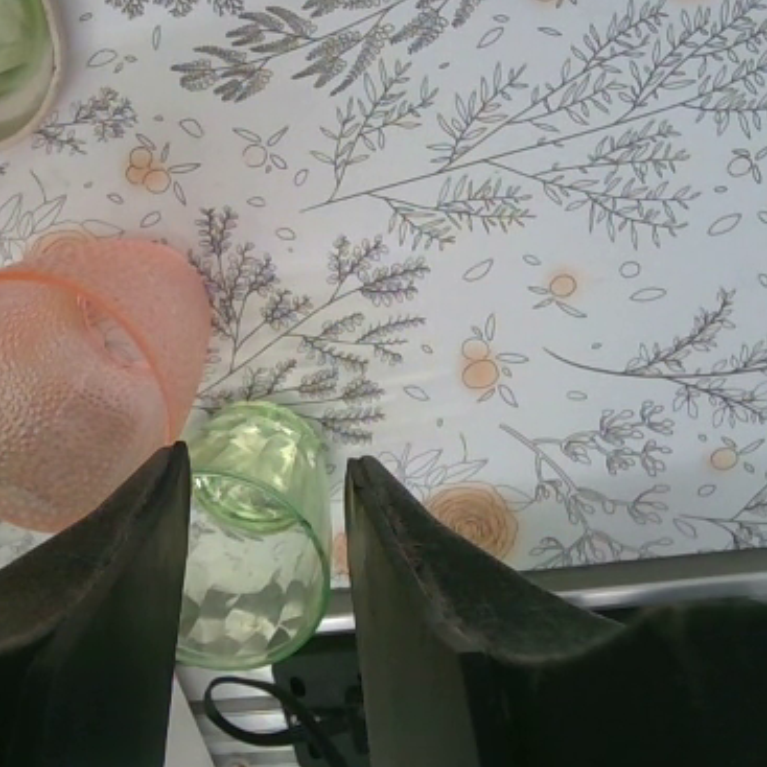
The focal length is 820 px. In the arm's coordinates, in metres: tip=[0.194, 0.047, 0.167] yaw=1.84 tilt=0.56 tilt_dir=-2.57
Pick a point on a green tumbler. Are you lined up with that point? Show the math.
Green tumbler: at (260, 533)
Where the gripper would land: (353, 273)
Offset right in the image ≈ -0.033 m
Offset up in the image ≈ -0.110 m
Image right, in the arm's axes = (cos(yaw), sin(yaw)) = (cos(1.84), sin(1.84)) = (-0.266, 0.964)
Image up, in the arm's axes = (-sin(yaw), cos(yaw)) = (-0.964, -0.266)
Move = offset right × image right + offset up × image up = -0.033 × (-0.266, 0.964) + (-0.110) × (-0.964, -0.266) = (0.115, -0.003) m
Target = tip + move = (0.194, 0.047) + (0.115, -0.003) = (0.309, 0.044) m
Length of the move = √(0.115² + (-0.003)²) = 0.115 m
Lined up (within 0.02 m)? 0.115 ≥ 0.02, so no
